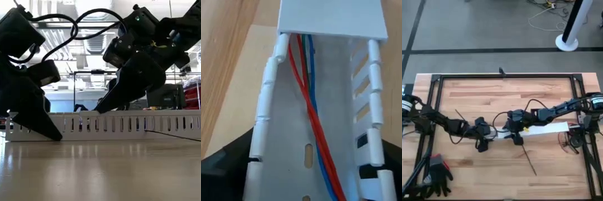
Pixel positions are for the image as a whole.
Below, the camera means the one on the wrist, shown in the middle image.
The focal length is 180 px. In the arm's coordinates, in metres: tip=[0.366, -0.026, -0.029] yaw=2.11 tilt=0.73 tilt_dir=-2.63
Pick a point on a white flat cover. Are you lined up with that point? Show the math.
White flat cover: pixel (332, 19)
Where the gripper would land if lowered vertically: (305, 137)
Gap right in the image ≈ 0.011 m
Gap up in the image ≈ 0.051 m
Image right, in the arm's axes = (cos(yaw), sin(yaw)) = (cos(2.11), sin(2.11)) = (-0.513, 0.858)
Image up, in the arm's axes = (-sin(yaw), cos(yaw)) = (-0.858, -0.513)
Move = gap right × image right + gap up × image up = 0.011 × (-0.513, 0.858) + 0.051 × (-0.858, -0.513) = (-0.049, -0.017) m
New position = tip + move = (0.366, -0.026) + (-0.049, -0.017) = (0.317, -0.043) m
Distance to move = √((-0.049)² + (-0.017)²) = 0.052 m
Lined up (within 0.02 m)? 0.052 ≥ 0.02, so no
